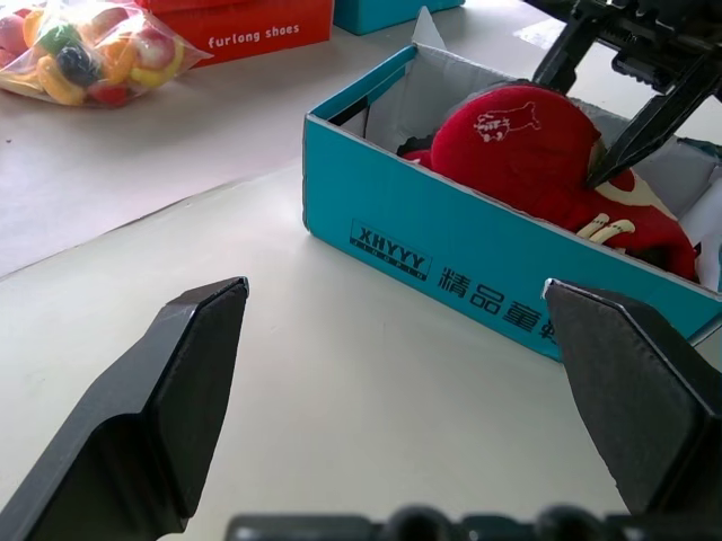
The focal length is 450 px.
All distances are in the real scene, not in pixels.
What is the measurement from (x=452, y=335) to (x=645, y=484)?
0.571ft

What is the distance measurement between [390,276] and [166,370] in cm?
20.5

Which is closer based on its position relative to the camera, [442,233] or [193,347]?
[193,347]

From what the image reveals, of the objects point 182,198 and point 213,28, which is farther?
point 213,28

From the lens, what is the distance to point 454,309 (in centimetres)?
25.3

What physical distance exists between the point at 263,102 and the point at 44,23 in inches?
6.47

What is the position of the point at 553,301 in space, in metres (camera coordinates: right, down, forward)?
(0.043, 0.006, 0.100)

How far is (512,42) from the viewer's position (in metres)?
0.521

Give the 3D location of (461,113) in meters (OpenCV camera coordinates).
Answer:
(0.050, -0.079, 0.217)

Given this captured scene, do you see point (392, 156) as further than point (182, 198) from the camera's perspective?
No

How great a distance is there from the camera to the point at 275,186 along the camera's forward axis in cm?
31.1

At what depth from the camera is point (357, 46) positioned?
1.535ft

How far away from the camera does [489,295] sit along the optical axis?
23.1 centimetres

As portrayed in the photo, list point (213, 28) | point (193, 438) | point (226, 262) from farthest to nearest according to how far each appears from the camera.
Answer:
point (213, 28) → point (226, 262) → point (193, 438)

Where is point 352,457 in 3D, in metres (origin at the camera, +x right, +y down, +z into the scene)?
(-0.003, 0.081, 0.195)

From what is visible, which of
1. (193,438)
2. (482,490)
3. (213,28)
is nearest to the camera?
(193,438)

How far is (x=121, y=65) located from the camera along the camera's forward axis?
32.3cm

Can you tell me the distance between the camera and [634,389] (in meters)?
0.071

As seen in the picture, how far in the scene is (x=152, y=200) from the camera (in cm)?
29.2

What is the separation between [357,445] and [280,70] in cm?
35.7

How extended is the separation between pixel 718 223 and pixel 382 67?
19.8cm

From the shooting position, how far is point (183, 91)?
38.0 cm

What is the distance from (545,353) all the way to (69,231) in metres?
0.286
